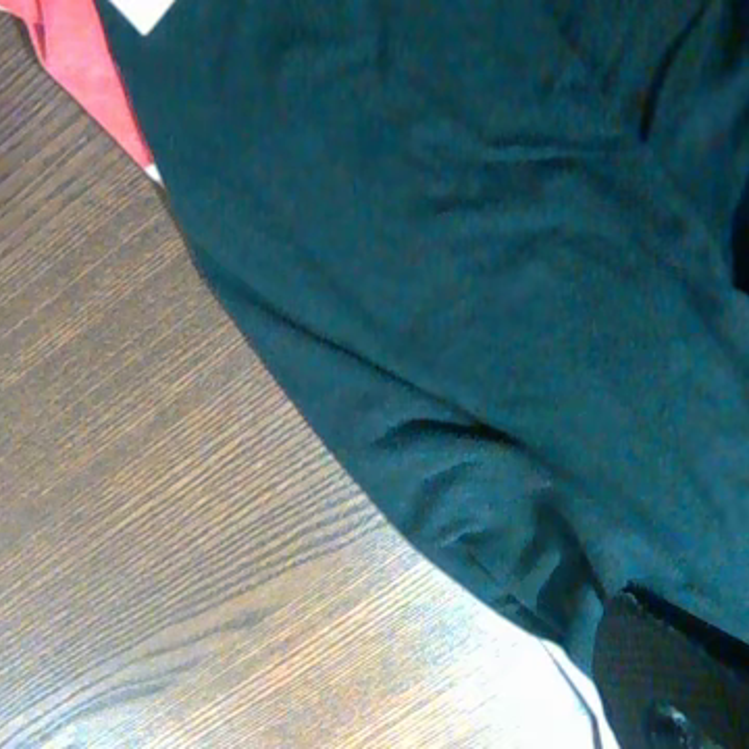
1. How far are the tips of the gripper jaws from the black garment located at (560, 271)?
197 mm
